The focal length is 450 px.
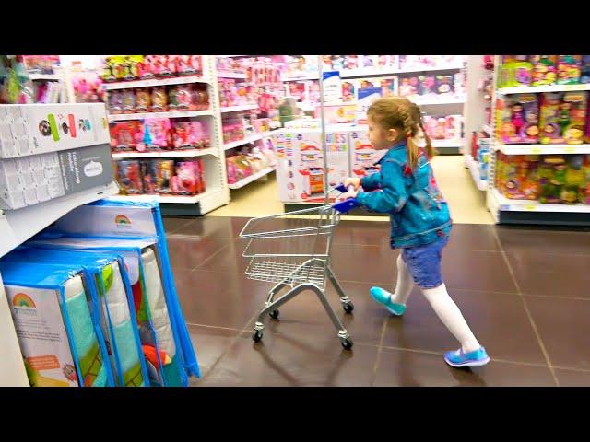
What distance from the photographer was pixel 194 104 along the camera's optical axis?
4.95 m

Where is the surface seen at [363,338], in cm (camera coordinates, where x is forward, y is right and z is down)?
(242, 37, 63)

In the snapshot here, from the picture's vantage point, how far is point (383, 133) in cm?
200

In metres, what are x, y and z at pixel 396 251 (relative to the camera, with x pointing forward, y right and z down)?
(3.63, 0.81, 0.25)

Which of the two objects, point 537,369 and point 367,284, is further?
point 367,284

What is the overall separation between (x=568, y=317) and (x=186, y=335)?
2.05 meters

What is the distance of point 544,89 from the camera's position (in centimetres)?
370

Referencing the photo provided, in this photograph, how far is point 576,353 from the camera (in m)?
2.17

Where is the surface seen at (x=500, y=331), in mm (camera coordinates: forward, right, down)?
(2414, 1090, 585)

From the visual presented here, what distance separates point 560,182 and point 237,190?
12.8 ft

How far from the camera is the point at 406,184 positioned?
1980mm

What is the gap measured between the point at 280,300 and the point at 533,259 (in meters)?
2.07

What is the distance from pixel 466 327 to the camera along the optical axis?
2051 millimetres

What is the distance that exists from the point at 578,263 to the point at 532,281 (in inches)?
19.7

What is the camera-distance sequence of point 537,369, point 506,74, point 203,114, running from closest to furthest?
point 537,369
point 506,74
point 203,114

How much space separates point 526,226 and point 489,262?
3.28ft

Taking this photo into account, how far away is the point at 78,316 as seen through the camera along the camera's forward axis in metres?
1.37

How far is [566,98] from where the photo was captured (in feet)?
12.3

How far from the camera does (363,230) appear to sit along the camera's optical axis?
4285 millimetres

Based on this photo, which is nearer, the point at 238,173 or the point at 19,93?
the point at 19,93

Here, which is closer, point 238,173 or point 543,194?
point 543,194

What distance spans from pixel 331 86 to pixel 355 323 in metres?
3.25

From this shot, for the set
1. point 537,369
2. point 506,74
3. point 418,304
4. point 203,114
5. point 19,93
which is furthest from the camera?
point 203,114
